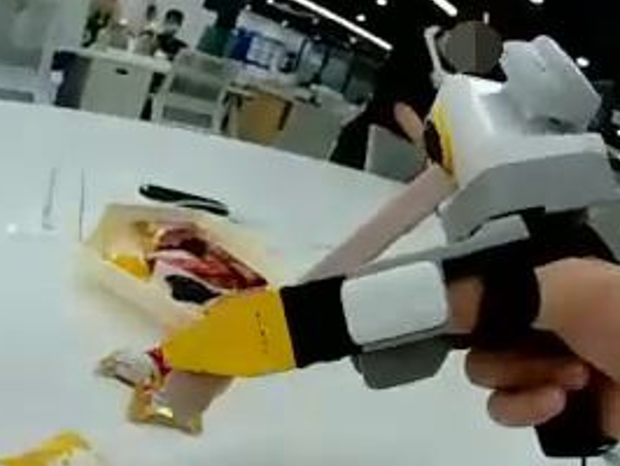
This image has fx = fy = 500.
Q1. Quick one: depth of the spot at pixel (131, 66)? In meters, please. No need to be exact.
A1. 2.6 m

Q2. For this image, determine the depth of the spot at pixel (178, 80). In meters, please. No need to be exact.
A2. 2.9 m

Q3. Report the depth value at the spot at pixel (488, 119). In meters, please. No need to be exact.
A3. 0.2 m

